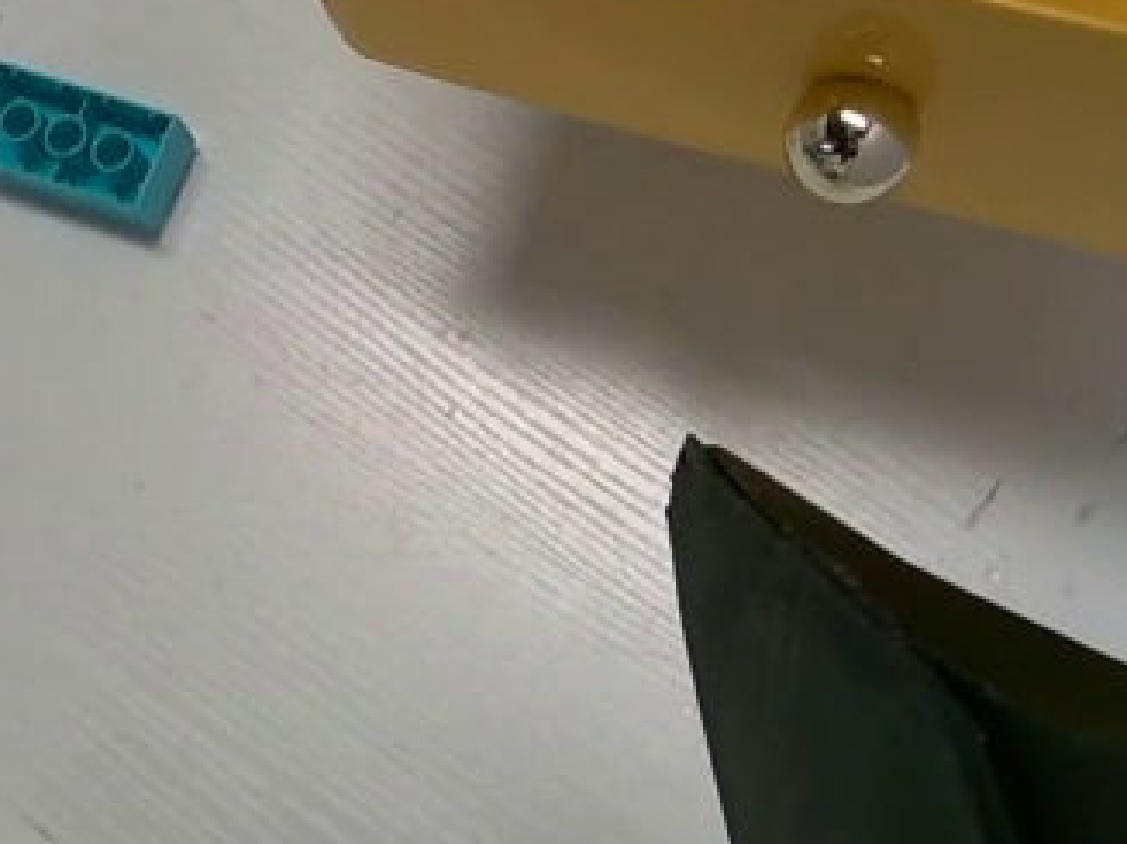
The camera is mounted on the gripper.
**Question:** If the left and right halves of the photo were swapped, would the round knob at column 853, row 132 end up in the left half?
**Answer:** yes

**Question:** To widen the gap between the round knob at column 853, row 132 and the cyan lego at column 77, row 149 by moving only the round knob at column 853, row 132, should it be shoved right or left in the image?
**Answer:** right

